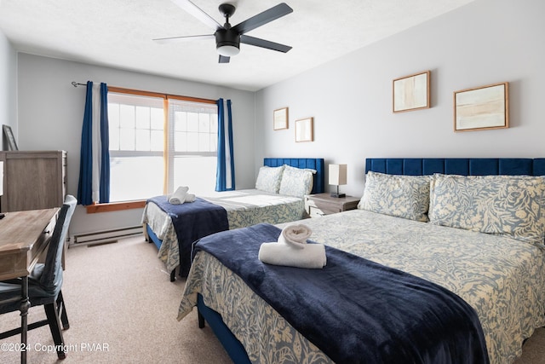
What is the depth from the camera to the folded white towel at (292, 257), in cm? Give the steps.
Edges: (258, 254), (326, 256)
Real size across the line of sight ≈ 35.1 cm
Size in pixels = √((326 - 258)² + (256 - 254)²) = 68 px
Focal length ≈ 270 px
Distance from the camera = focal length × real size / size in pixels = 270 × 35.1 / 68 = 139.4 cm
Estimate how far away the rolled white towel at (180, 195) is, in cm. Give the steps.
Edges: (170, 195), (187, 195)
Real size across the line of sight ≈ 21.1 cm
Size in pixels = 187 - 170 = 17 px
Distance from the camera = focal length × real size / size in pixels = 270 × 21.1 / 17 = 335.1 cm
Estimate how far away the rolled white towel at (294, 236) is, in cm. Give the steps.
Edges: (281, 230), (308, 239)
Real size across the line of sight ≈ 15.1 cm
Size in pixels = √((308 - 281)² + (239 - 230)²) = 28 px
Distance from the camera = focal length × real size / size in pixels = 270 × 15.1 / 28 = 145.6 cm
